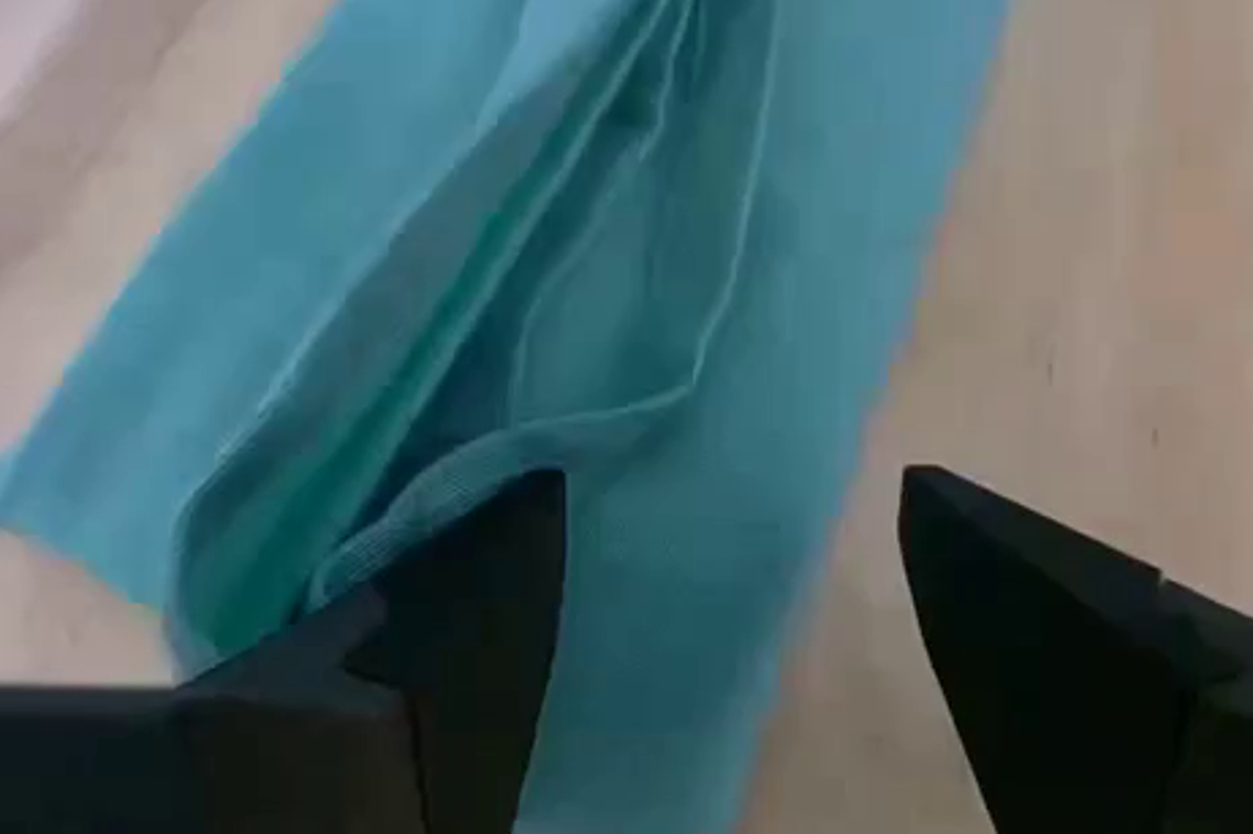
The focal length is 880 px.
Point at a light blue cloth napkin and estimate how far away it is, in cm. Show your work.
Location: (544, 248)
Edge pixels: (227, 163), (877, 386)
Size in the image = sqrt((877 - 227)^2 + (386 - 163)^2) = 687 px
Real size: about 12.2 cm
Depth = focal length * real size / size in the image = 880 * 12.2 / 687 = 15.6 cm
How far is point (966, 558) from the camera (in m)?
0.088
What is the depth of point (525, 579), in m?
0.084
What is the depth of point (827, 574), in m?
0.134
